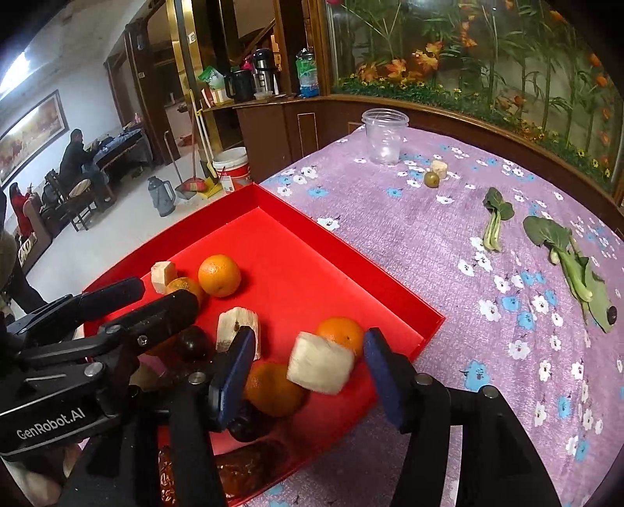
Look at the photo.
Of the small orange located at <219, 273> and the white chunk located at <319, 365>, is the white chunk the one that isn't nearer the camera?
no

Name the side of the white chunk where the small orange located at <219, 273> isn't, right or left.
right

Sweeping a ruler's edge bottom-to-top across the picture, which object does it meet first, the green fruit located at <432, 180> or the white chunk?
the white chunk

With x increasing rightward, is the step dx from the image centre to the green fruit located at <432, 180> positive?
yes

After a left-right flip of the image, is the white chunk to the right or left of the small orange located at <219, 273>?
left

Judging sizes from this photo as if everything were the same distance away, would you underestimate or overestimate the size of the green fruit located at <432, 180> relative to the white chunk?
underestimate

